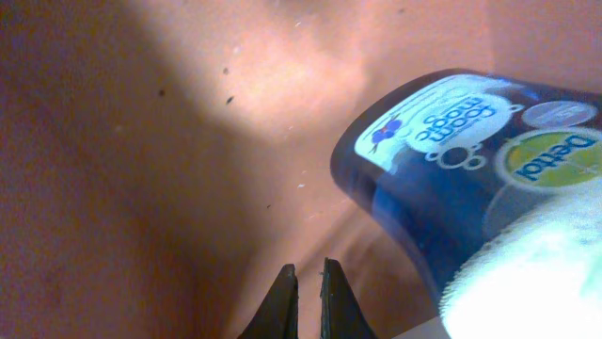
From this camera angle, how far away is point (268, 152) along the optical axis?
148 millimetres

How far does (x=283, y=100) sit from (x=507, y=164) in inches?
3.59

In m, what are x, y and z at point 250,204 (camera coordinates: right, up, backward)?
(-0.025, -0.019, -0.158)

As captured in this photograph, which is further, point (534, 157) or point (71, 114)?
point (71, 114)

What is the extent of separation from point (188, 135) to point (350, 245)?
107 millimetres

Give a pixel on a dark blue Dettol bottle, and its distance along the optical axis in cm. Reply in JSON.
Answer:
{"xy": [461, 179], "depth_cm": 8.5}

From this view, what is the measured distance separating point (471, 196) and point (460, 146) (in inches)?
0.80

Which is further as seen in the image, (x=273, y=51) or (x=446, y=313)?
(x=273, y=51)

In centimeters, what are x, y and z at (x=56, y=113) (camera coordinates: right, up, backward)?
(-9.7, 2.2, -12.2)

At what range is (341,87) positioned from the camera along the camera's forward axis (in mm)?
143

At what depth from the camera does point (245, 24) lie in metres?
0.124

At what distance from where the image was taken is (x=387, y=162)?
11.1 cm

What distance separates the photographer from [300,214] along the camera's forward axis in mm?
166

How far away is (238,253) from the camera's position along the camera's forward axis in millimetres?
168

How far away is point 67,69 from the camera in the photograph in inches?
4.57

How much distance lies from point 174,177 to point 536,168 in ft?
0.445

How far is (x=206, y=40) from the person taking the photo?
12.3cm

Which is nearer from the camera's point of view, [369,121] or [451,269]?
[451,269]
